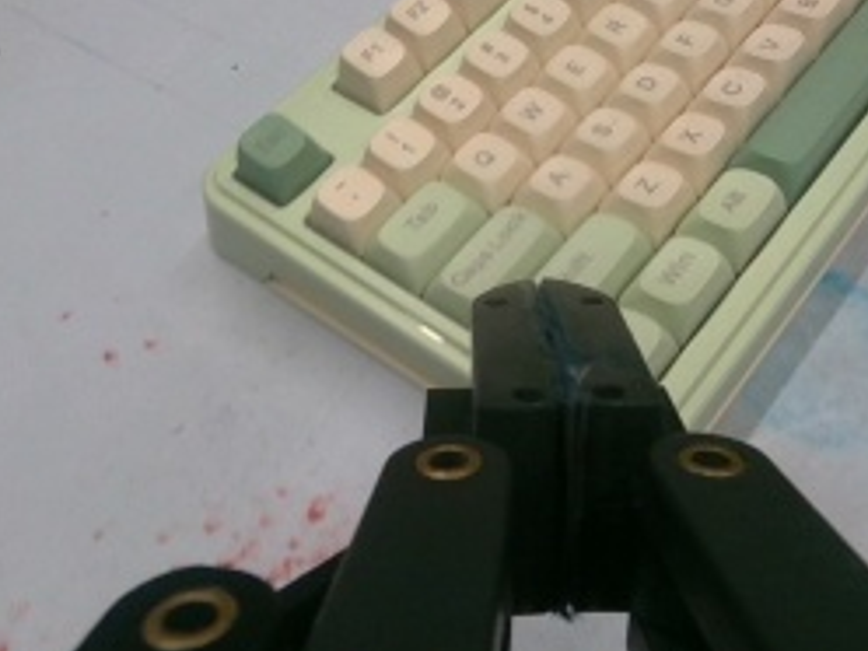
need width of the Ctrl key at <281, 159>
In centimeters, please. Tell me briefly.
It's about 1.9 centimetres across.

